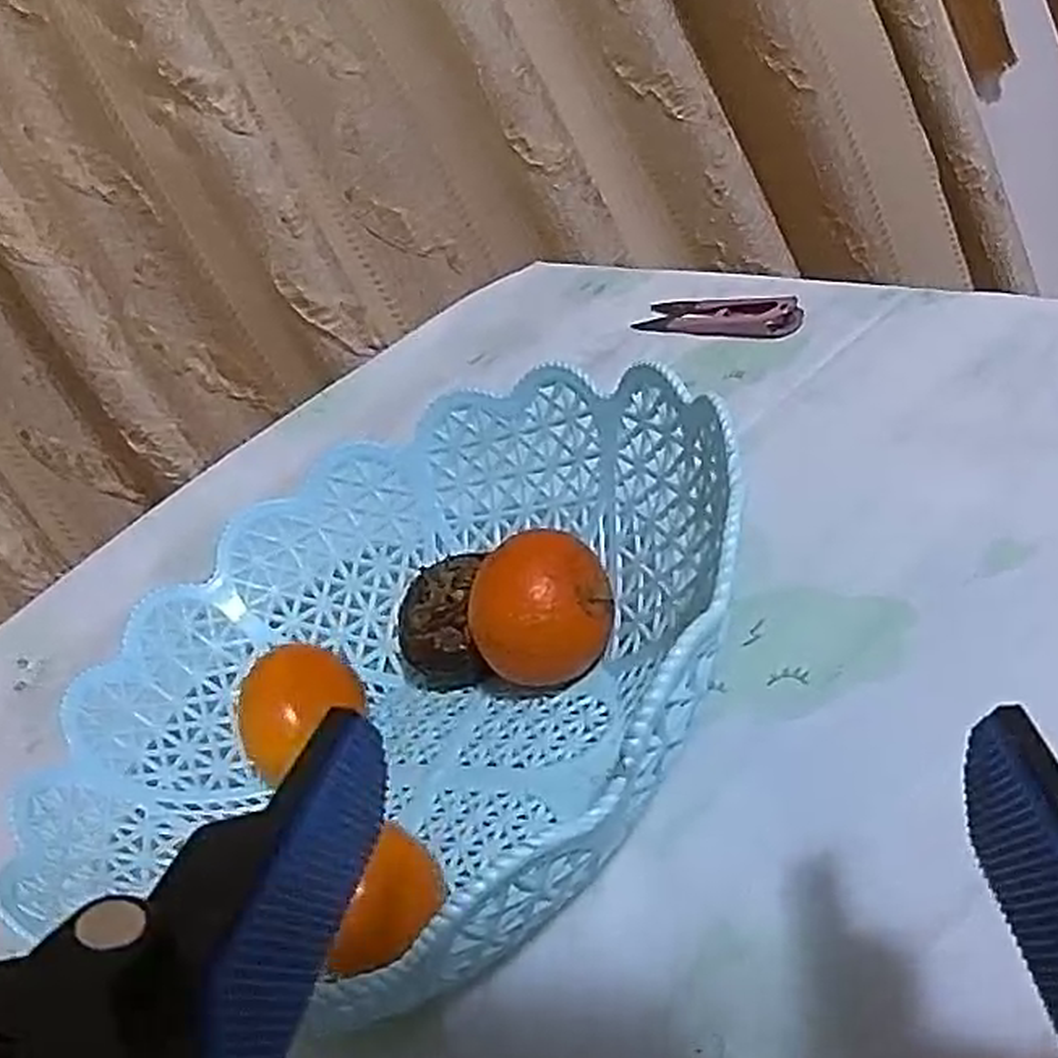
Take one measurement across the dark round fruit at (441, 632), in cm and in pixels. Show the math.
True span ≈ 3.6 cm
Endpoints: (439, 560), (443, 688)
Apparent span = sqrt((443 - 439)^2 + (688 - 560)^2) = 128 px
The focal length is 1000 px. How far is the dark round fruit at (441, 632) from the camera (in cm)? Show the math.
Depth = focal length * true span / apparent span = 1000 * 3.6 / 128 = 28.1 cm
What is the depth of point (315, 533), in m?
0.307
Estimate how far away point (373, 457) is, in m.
0.311
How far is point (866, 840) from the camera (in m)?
0.175
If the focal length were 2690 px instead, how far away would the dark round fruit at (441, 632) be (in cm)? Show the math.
Depth = focal length * true span / apparent span = 2690 * 3.6 / 128 = 75.7 cm
